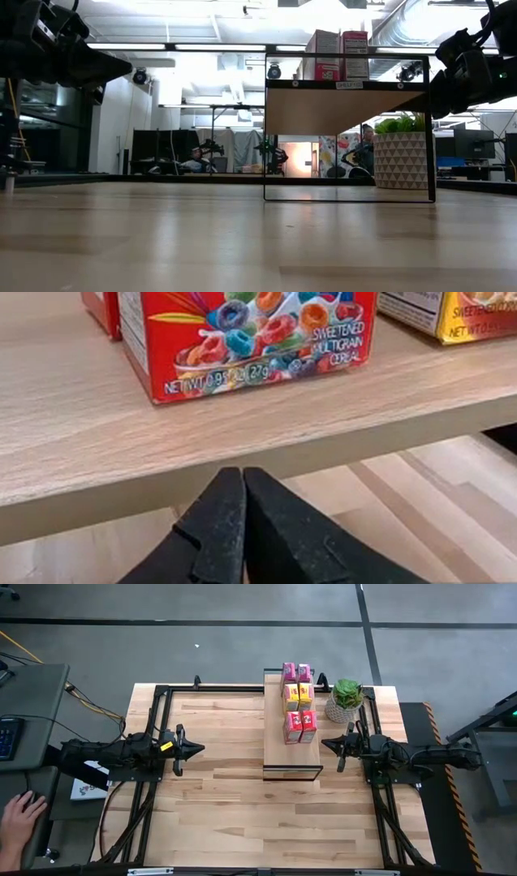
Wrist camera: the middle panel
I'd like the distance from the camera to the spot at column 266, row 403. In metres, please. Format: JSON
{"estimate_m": 0.142}
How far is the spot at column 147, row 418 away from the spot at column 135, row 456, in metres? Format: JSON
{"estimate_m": 0.017}
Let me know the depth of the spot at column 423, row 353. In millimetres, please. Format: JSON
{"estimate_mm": 177}
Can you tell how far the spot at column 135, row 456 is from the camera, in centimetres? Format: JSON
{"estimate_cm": 11.8}
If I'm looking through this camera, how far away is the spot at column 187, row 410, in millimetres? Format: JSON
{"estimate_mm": 136}
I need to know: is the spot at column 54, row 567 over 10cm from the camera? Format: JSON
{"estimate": true}
